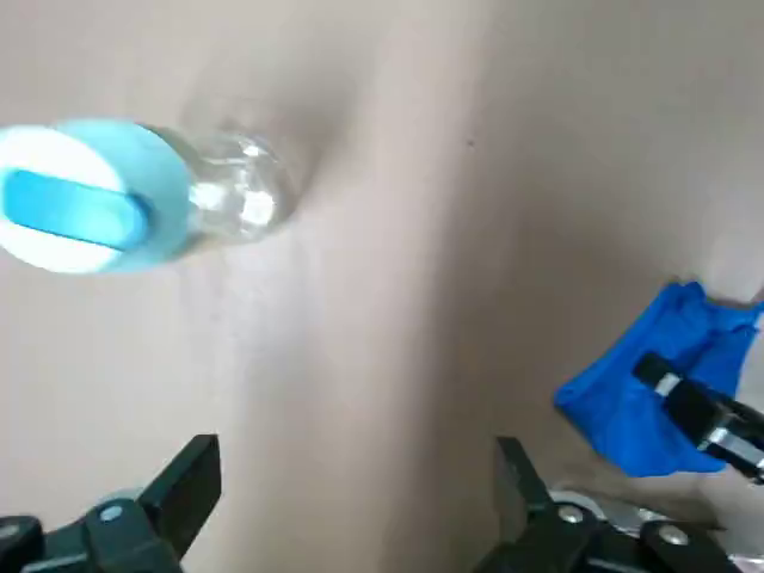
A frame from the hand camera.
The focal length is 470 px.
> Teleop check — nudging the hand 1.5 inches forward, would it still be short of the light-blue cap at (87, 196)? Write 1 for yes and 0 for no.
0
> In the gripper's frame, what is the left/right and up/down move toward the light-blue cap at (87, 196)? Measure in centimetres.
left: 10.0 centimetres, up: 8.4 centimetres
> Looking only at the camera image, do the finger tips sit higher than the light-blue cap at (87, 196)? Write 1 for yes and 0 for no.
0
